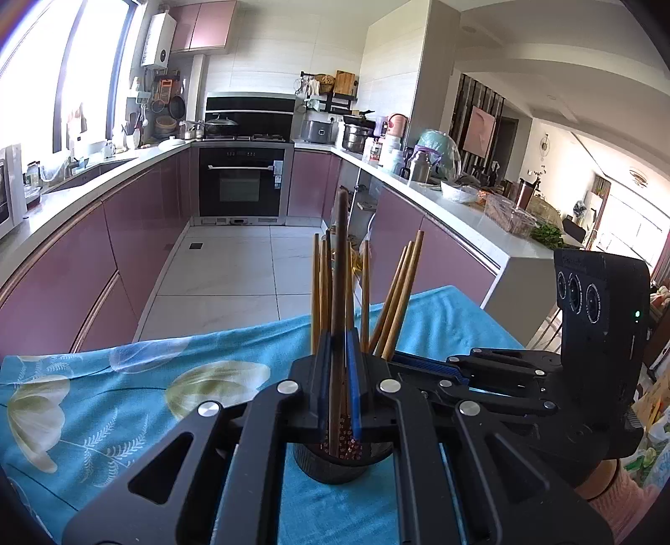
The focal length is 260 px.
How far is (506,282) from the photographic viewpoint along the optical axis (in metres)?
0.622

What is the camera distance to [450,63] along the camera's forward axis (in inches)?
50.07

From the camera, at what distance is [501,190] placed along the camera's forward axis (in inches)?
86.48

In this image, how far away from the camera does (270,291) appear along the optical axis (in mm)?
1598

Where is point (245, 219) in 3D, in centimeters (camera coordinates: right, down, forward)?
(-87.5, -48.0, 230.6)

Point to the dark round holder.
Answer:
(331,465)

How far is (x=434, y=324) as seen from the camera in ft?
1.406

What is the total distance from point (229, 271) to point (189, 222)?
890 mm

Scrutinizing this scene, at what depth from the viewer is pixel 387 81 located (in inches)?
67.30

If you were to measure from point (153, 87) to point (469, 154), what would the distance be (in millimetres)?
4043

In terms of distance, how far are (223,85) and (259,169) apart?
1135 mm

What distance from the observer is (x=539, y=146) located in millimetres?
3182

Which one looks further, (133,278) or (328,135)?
(328,135)

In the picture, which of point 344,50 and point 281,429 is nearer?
point 281,429

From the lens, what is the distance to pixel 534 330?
2.960 ft

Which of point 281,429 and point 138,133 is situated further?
point 138,133

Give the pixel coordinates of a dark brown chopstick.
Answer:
(340, 268)

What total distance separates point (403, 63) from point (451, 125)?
1.916m

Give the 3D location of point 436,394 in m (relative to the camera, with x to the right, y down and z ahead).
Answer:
(0.054, 0.067, 0.121)
